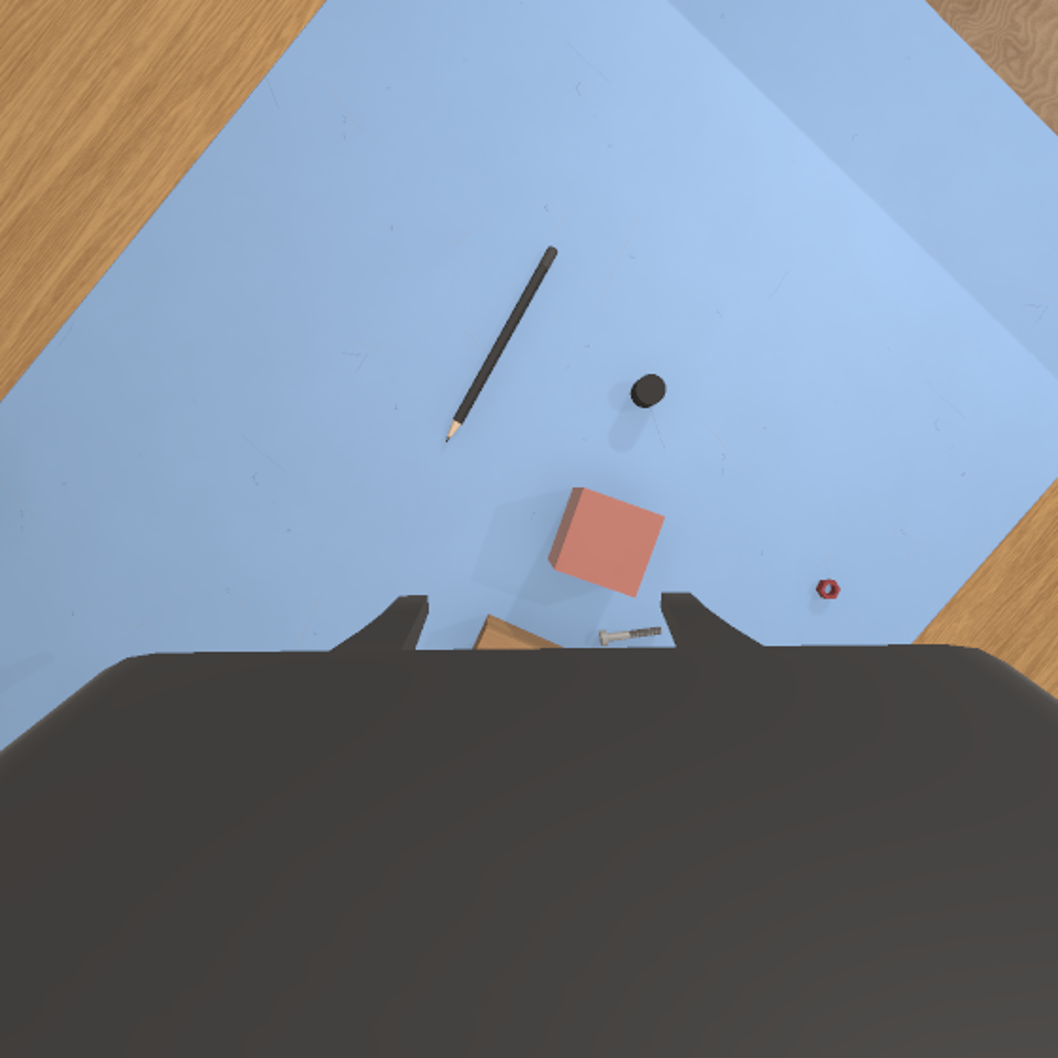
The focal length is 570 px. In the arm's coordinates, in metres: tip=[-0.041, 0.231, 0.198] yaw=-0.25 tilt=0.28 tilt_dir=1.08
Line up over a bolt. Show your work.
Bolt: at (624, 635)
Going straight down, the gripper lands at: (516, 524)
Gap right in the image: about 0.074 m
Gap up in the image: about -0.079 m
Image right, in the arm's axes = (cos(yaw), sin(yaw)) = (cos(-0.25), sin(-0.25)) = (0.969, -0.247)
Image up, in the arm's axes = (-sin(yaw), cos(yaw)) = (0.247, 0.969)
Move = gap right * image right + gap up * image up = 0.074 * (0.969, -0.247) + (-0.079) * (0.247, 0.969) = (0.052, -0.095) m
New position = tip + move = (-0.041, 0.231) + (0.052, -0.095) = (0.011, 0.136) m
Distance to move = sqrt(0.052^2 + (-0.095)^2) = 0.108 m
Lined up to begin with (within 0.02 m)? 0.108 >= 0.02, so no
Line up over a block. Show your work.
Block: at (605, 541)
Going straight down, the gripper lands at: (516, 524)
Gap right in the image: about 0.053 m
Gap up in the image: about -0.008 m
Image right, in the arm's axes = (cos(yaw), sin(yaw)) = (cos(-0.25), sin(-0.25)) = (0.969, -0.247)
Image up, in the arm's axes = (-sin(yaw), cos(yaw)) = (0.247, 0.969)
Move = gap right * image right + gap up * image up = 0.053 * (0.969, -0.247) + (-0.008) * (0.247, 0.969) = (0.049, -0.021) m
New position = tip + move = (-0.041, 0.231) + (0.049, -0.021) = (0.008, 0.210) m
Distance to move = sqrt(0.049^2 + (-0.021)^2) = 0.053 m
Lined up to begin with (within 0.02 m)? 0.053 >= 0.02, so no
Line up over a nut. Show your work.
Nut: at (822, 588)
Going straight down, the gripper lands at: (516, 524)
Gap right in the image: about 0.217 m
Gap up in the image: about -0.050 m
Image right, in the arm's axes = (cos(yaw), sin(yaw)) = (cos(-0.25), sin(-0.25)) = (0.969, -0.247)
Image up, in the arm's axes = (-sin(yaw), cos(yaw)) = (0.247, 0.969)
Move = gap right * image right + gap up * image up = 0.217 * (0.969, -0.247) + (-0.050) * (0.247, 0.969) = (0.198, -0.102) m
New position = tip + move = (-0.041, 0.231) + (0.198, -0.102) = (0.157, 0.129) m
Distance to move = sqrt(0.198^2 + (-0.102)^2) = 0.223 m
Lined up to begin with (within 0.02 m)? 0.223 >= 0.02, so no
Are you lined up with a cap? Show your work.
Cap: at (648, 390)
Going straight down, the gripper lands at: (516, 524)
Gap right in the image: about 0.090 m
Gap up in the image: about 0.089 m
Image right, in the arm's axes = (cos(yaw), sin(yaw)) = (cos(-0.25), sin(-0.25)) = (0.969, -0.247)
Image up, in the arm's axes = (-sin(yaw), cos(yaw)) = (0.247, 0.969)
Move = gap right * image right + gap up * image up = 0.090 * (0.969, -0.247) + 0.089 * (0.247, 0.969) = (0.109, 0.064) m
New position = tip + move = (-0.041, 0.231) + (0.109, 0.064) = (0.068, 0.295) m
Distance to move = sqrt(0.109^2 + 0.064^2) = 0.126 m
Lined up (within 0.02 m)? 0.126 >= 0.02, so no
